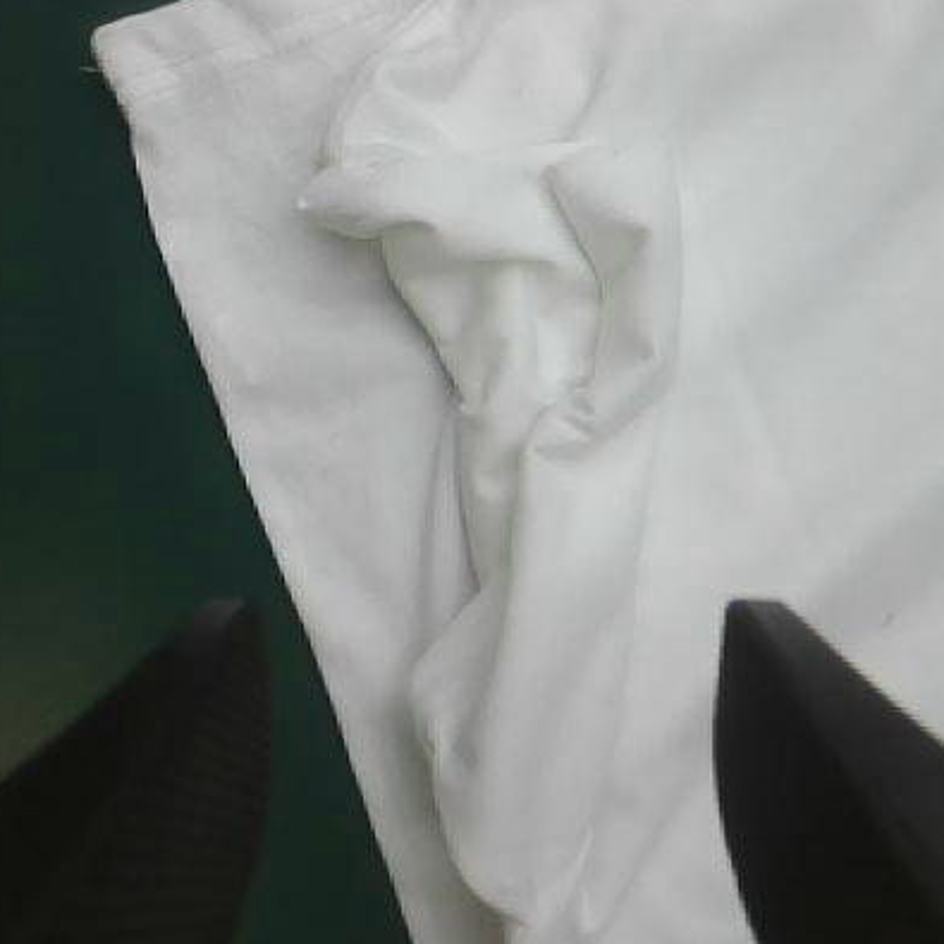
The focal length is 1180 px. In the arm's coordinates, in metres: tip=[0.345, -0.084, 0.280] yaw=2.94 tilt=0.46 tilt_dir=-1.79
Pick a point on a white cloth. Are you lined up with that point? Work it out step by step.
White cloth: pixel (804, 199)
Spot straight below the gripper: (491, 567)
Offset right in the image ≈ 0.089 m
Offset up in the image ≈ 0.098 m
Image right, in the arm's axes = (cos(yaw), sin(yaw)) = (cos(2.94), sin(2.94)) = (-0.980, 0.200)
Image up, in the arm's axes = (-sin(yaw), cos(yaw)) = (-0.200, -0.980)
Move = offset right × image right + offset up × image up = 0.089 × (-0.980, 0.200) + 0.098 × (-0.200, -0.980) = (-0.107, -0.078) m
New position = tip + move = (0.345, -0.084) + (-0.107, -0.078) = (0.238, -0.162) m
Distance to move = √((-0.107)² + (-0.078)²) = 0.132 m
Lined up (within 0.02 m)? 0.132 ≥ 0.02, so no
